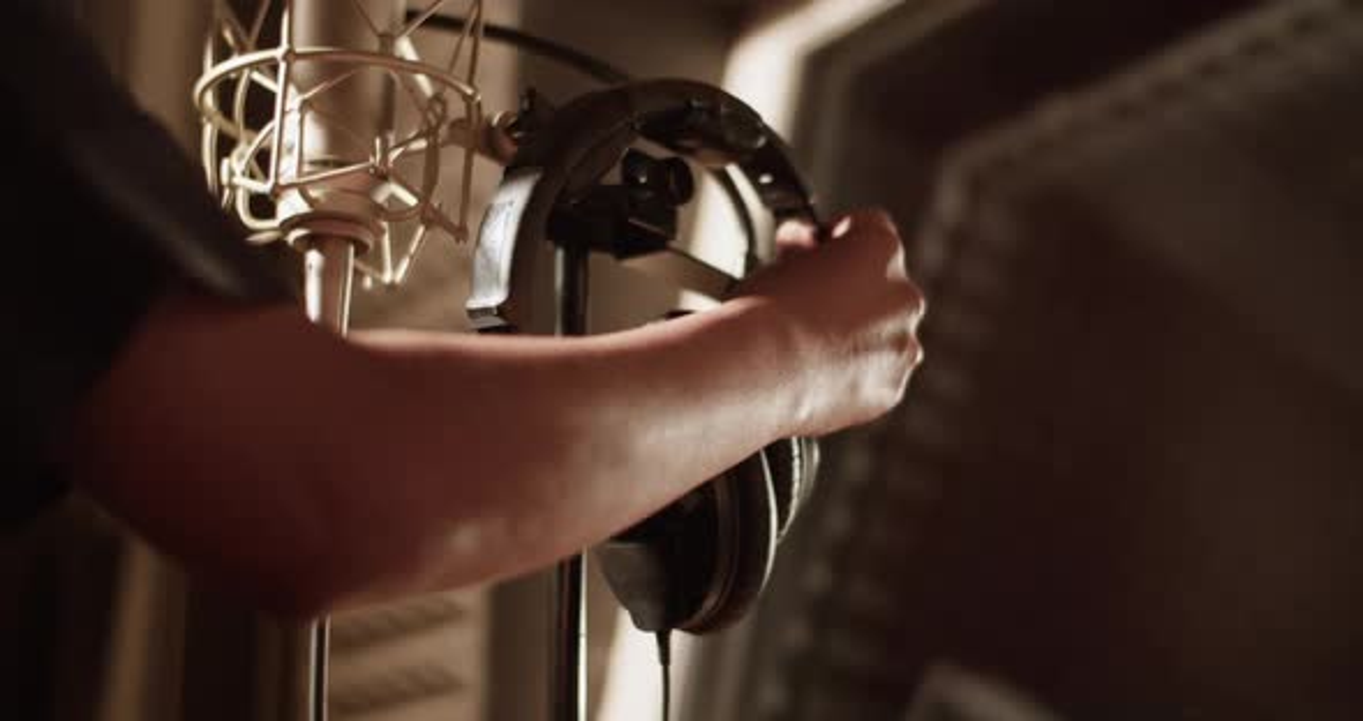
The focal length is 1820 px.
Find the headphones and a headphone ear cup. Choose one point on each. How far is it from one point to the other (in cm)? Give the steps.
Headphones: pixel (643, 223), depth ≈ 73.2 cm
Headphone ear cup: pixel (738, 546), depth ≈ 68.2 cm
Gap in the image plane ≈ 13.0 cm
Depth gap = 73.2 − 68.2 = 5.0 cm
Straight-line distance = √(gap in the image plane² + depth gap²) = √(13.0² + 5.0²) = 13.9 cm
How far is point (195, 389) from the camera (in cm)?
49.7
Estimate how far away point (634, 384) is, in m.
0.550
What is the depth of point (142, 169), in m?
0.502
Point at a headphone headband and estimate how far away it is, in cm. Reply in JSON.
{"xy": [597, 153], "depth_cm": 68.2}
